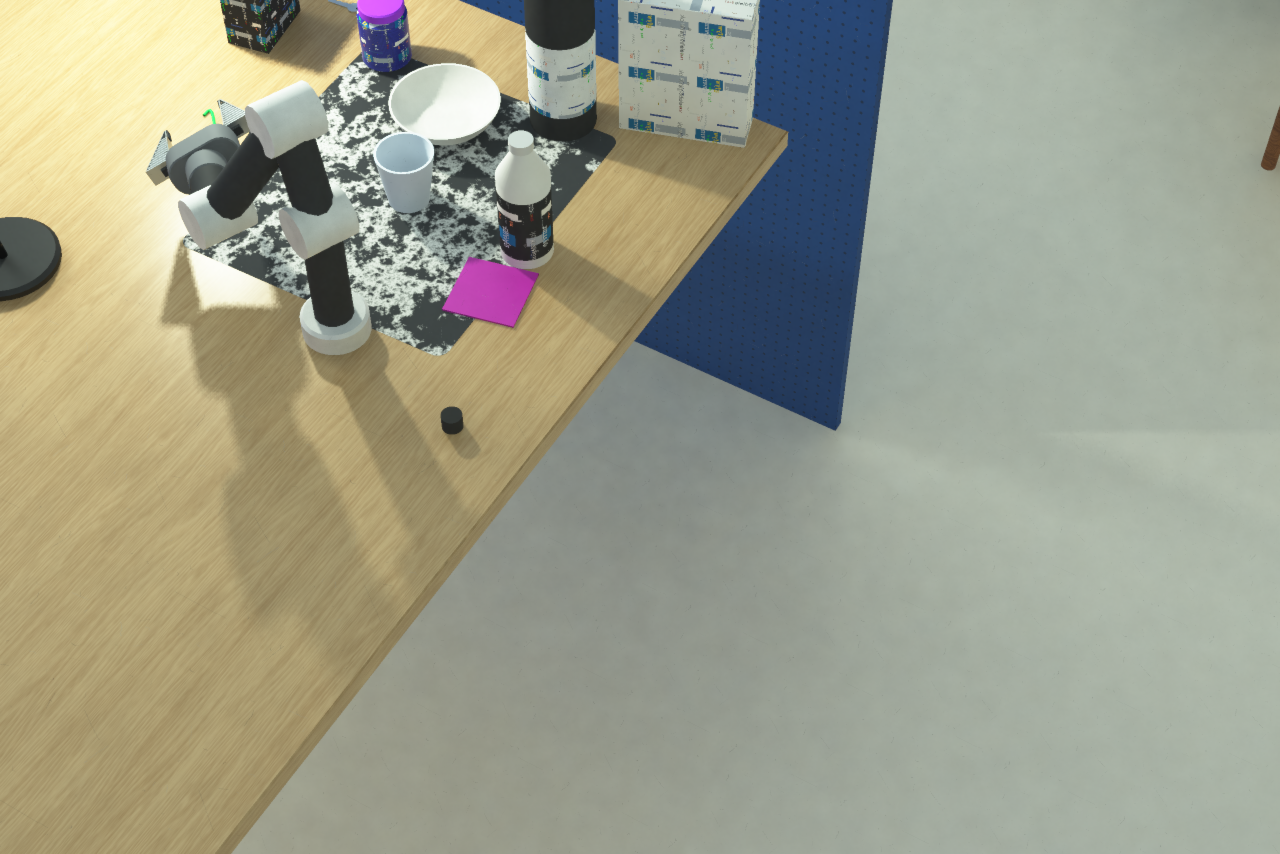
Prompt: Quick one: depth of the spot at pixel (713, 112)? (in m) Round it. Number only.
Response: 2.7

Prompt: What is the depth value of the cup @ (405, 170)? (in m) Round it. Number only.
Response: 2.6

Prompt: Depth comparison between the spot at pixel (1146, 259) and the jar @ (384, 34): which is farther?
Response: spot at pixel (1146, 259)

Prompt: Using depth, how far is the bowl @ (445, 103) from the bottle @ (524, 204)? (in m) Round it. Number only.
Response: 0.3

